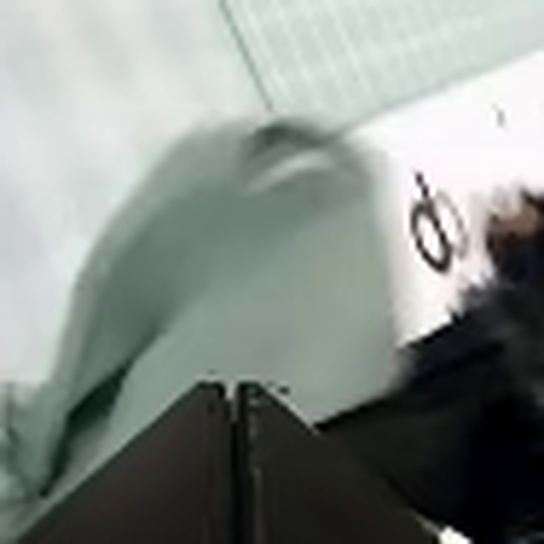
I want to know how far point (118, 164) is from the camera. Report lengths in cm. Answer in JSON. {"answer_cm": 78.7}
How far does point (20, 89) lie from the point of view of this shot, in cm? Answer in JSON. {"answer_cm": 73.6}
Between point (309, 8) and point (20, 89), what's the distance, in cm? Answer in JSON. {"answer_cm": 36.8}
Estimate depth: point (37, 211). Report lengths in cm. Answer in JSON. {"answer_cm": 71.8}
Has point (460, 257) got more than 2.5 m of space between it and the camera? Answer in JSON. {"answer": false}
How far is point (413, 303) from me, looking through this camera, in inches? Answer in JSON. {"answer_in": 40.3}
